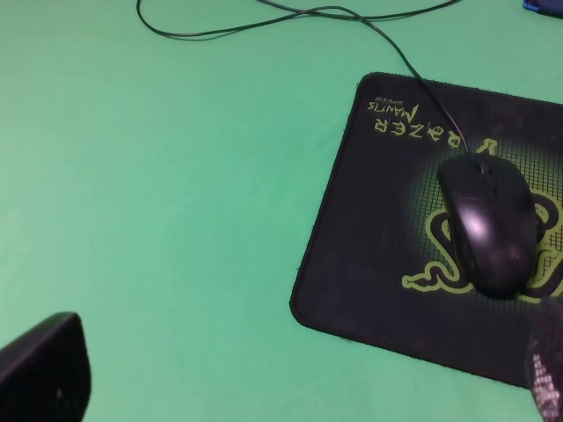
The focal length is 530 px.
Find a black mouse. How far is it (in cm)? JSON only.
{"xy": [487, 197], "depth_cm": 37.0}
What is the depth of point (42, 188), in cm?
43.2
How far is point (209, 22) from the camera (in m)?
0.532
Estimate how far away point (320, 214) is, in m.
0.408
